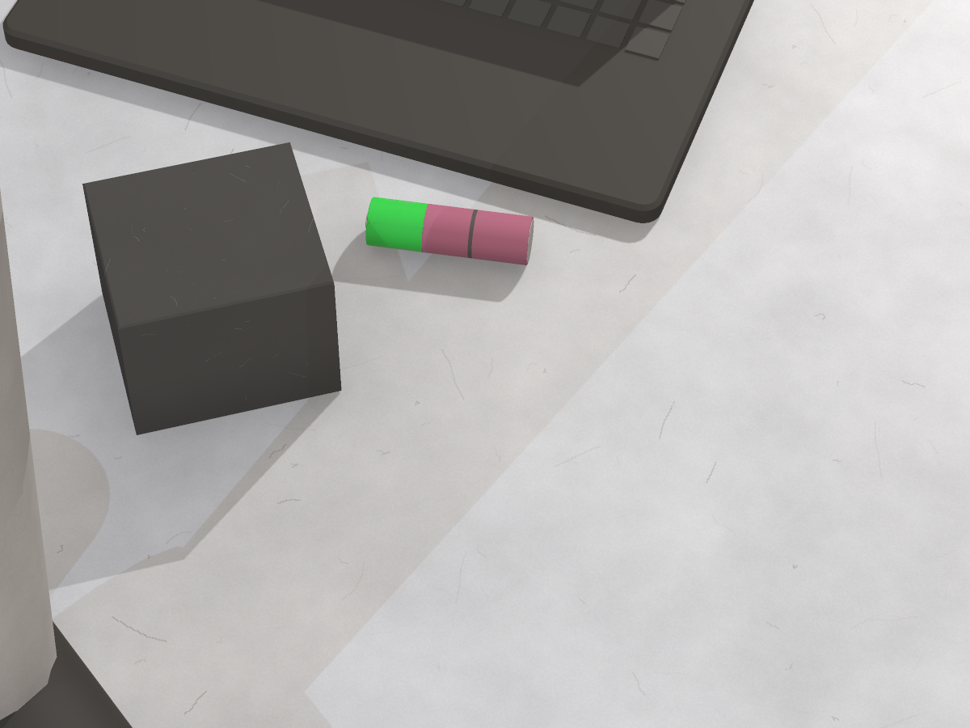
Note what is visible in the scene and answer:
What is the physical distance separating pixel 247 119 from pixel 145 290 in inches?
6.90

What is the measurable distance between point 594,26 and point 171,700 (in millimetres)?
386

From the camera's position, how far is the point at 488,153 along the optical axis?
3.687 feet

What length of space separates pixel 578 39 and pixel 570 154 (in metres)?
0.071

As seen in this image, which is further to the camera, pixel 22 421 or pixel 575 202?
pixel 575 202

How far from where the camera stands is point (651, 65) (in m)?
1.157

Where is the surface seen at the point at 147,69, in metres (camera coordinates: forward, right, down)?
(1.155, -0.152, -0.133)

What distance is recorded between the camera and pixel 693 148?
44.97 inches

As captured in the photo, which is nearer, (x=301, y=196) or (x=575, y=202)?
(x=301, y=196)

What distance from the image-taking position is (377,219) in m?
1.091

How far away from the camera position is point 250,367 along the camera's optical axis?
102.9cm

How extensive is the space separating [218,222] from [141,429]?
92mm

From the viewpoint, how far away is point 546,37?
45.96 inches

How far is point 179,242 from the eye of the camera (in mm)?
1014

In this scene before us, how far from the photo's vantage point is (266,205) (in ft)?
3.367

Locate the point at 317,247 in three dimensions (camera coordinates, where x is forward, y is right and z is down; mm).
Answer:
(1013, -66, -46)
